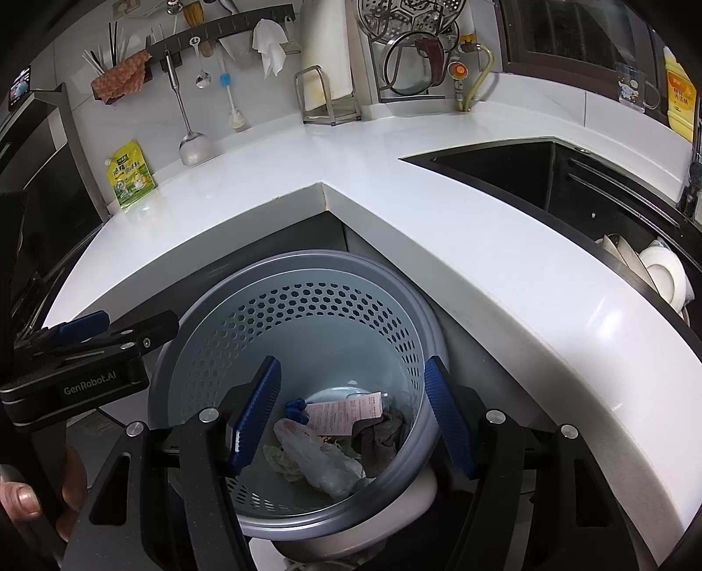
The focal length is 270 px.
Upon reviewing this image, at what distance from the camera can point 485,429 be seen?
0.068 metres

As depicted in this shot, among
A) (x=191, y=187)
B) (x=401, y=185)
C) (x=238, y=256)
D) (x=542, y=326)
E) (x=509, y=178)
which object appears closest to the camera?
(x=542, y=326)

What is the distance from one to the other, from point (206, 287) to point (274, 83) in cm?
69.1

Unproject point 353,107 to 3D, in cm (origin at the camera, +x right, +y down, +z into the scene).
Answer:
(0.3, -47.2, 54.1)

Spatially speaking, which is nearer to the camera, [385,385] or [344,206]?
[344,206]

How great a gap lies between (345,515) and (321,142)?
1.640ft

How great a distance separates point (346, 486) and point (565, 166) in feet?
2.198

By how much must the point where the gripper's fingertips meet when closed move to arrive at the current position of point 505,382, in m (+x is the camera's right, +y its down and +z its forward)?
(0.095, 0.015, 0.015)

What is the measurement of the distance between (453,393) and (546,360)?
2.10 inches

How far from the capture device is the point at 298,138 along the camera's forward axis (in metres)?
0.496

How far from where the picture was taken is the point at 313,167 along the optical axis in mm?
304

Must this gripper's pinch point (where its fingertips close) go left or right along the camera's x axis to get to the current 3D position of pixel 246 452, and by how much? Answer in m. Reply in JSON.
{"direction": "left", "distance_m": 0.033}

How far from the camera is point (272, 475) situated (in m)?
0.301

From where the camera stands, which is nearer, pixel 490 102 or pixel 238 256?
pixel 238 256

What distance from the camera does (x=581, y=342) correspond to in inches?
3.58

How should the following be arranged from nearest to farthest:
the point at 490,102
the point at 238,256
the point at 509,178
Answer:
the point at 238,256 → the point at 509,178 → the point at 490,102

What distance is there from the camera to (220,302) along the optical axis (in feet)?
0.913

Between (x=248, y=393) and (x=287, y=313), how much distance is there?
0.822ft

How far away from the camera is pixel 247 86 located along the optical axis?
1.798 feet

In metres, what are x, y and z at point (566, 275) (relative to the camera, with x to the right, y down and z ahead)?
(0.124, -0.014, 0.120)

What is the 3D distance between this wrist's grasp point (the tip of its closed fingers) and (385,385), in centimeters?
23.9

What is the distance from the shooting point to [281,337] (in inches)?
13.76

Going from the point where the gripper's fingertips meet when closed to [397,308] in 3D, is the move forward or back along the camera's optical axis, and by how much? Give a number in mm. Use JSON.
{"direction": "forward", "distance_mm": 112}

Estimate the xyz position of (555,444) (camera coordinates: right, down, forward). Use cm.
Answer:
(6.3, 4.5, 5.7)

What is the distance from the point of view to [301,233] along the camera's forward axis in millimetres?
300

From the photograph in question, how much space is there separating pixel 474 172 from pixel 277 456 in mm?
487
